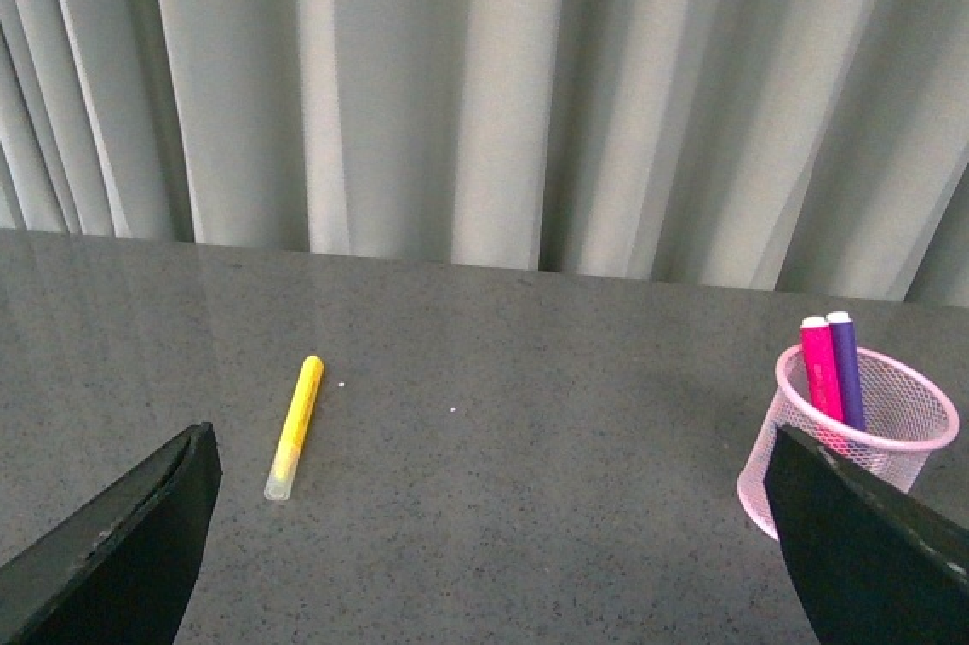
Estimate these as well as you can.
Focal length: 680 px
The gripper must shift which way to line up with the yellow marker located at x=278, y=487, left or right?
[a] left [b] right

[a] left

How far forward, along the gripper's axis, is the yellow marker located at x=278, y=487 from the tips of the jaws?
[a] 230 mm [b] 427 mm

[a] 230 mm

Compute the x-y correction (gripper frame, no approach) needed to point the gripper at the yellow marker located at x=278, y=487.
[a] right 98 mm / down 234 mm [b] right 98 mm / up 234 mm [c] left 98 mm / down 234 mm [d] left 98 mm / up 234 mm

[c] left 98 mm / down 234 mm

